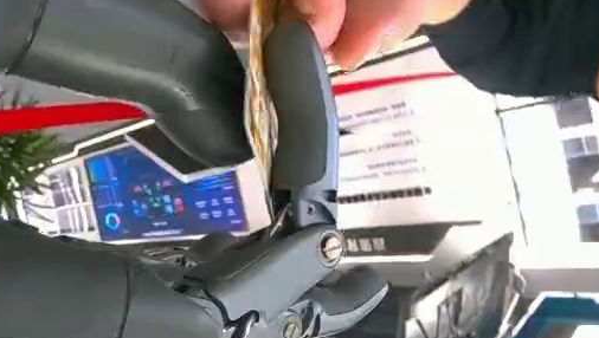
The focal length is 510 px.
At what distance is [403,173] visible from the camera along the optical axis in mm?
5633

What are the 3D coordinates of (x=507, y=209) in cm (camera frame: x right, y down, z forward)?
(201.7, 39.3, 507.7)

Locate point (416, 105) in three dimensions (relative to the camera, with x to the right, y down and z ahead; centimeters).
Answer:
(122.1, -67.2, 542.8)

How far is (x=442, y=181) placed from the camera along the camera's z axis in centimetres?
538.8

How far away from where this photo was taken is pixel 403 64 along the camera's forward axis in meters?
5.360

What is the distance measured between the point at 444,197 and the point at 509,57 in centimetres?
487.3

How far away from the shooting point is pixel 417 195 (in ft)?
18.264

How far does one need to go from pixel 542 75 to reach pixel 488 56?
0.083 metres

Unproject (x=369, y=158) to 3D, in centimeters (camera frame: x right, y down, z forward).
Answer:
(79.1, -12.0, 585.7)

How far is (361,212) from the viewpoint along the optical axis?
19.834 feet

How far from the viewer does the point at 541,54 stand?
0.697 meters

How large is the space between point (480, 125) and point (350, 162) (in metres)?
1.499

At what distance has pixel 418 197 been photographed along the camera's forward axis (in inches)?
218.81

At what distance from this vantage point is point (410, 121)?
18.007 feet

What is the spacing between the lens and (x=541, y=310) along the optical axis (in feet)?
12.310
